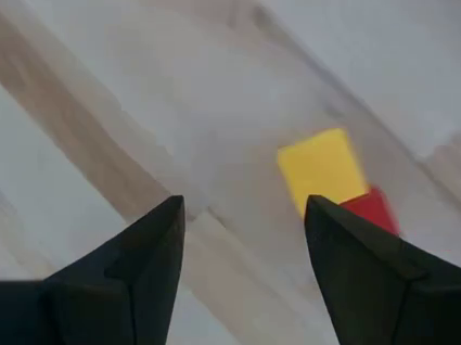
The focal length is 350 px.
If the end effector travels 2 cm straight along where it's pointed, does it stop short of the yellow block at pixel (322, 169)? Answer yes or no.

Yes

Compared with the jaws, is the yellow block at pixel (322, 169) on the left or the right?

Right.

